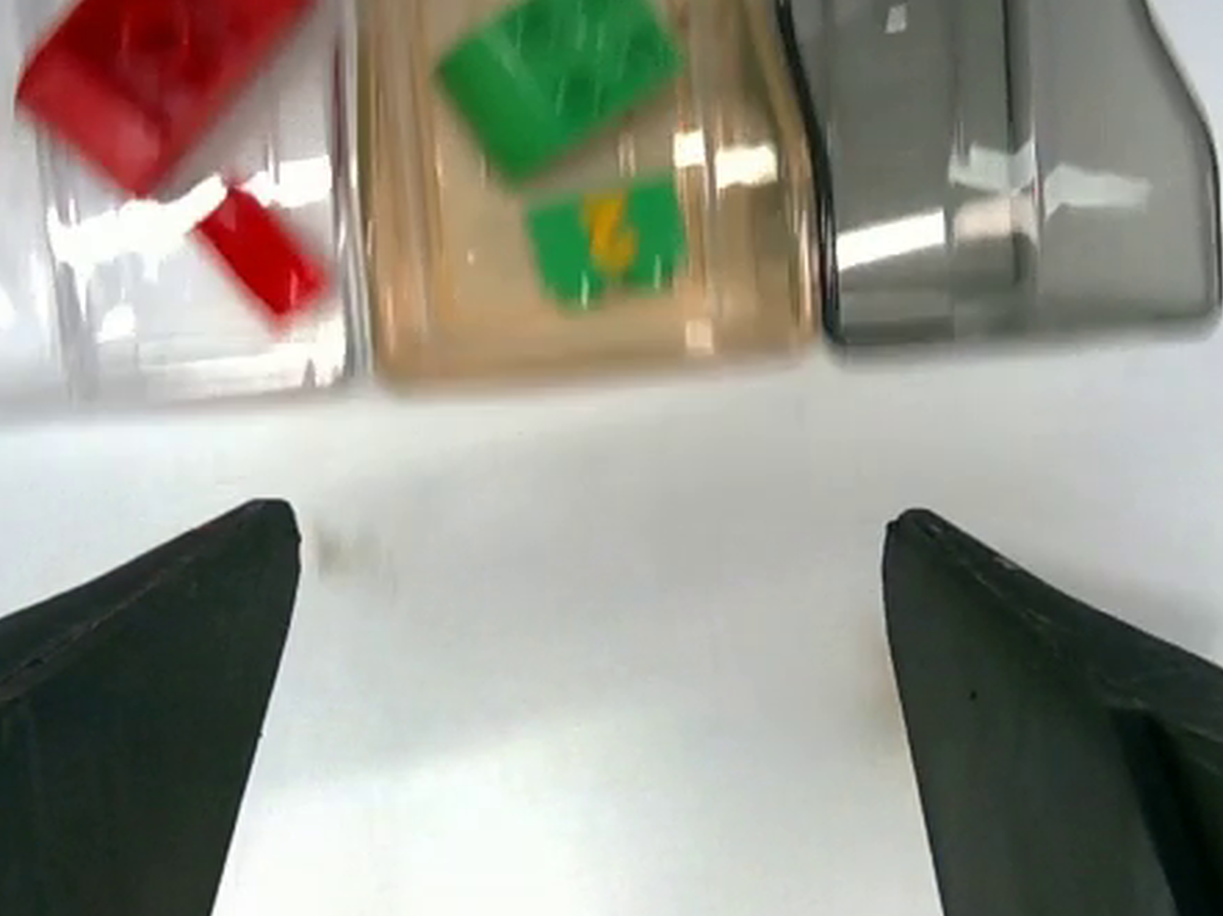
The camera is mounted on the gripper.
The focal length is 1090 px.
Query: The green brick seen at (x=582, y=48) — depth?
Result: Approx. 23.6 centimetres.
Query: In this image, is the green brick seen at (x=582, y=48) narrower than 1 centimetre? Answer yes or no.
Result: No.
Query: Quick question, how long is the green brick seen at (x=582, y=48)?
Result: Approx. 4.8 centimetres.
